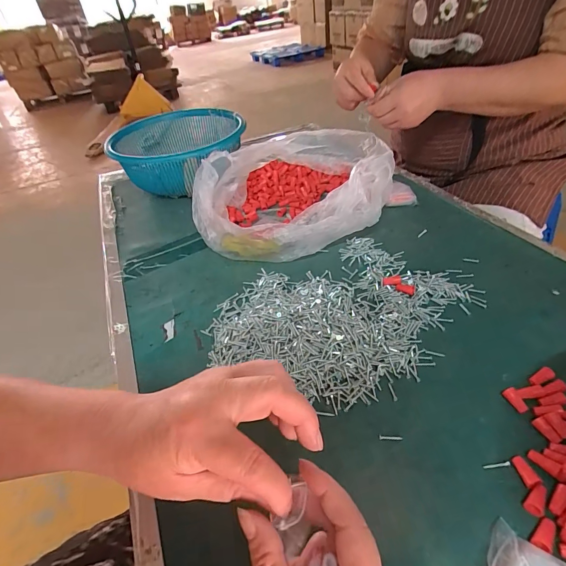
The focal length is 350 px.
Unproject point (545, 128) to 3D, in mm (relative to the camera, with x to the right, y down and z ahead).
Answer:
(528, -311, 708)

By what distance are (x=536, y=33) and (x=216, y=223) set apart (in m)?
0.629

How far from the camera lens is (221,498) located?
205 millimetres

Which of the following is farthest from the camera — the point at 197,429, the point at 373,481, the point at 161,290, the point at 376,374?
the point at 161,290

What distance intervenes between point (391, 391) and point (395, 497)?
0.098 meters

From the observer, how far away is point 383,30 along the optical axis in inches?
32.16

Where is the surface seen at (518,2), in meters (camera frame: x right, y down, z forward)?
(0.395, -0.470, 0.589)

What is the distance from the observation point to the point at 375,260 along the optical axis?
51.6 cm

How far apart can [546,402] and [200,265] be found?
46.8 cm

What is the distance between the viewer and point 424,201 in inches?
24.87

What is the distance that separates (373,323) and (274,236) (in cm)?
19.3

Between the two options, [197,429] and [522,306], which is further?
[522,306]

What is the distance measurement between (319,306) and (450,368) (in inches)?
6.21

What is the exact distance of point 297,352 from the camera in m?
0.386

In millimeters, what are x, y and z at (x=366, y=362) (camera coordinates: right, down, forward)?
(90, 85, 379)

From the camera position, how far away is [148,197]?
30.37 inches

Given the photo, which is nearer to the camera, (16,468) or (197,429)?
(197,429)

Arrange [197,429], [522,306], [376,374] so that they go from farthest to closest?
[522,306]
[376,374]
[197,429]

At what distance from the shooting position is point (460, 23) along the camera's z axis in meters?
0.640

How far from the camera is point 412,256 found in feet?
1.708

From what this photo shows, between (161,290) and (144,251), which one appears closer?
(161,290)

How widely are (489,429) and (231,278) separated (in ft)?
1.202

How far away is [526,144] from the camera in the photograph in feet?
2.306
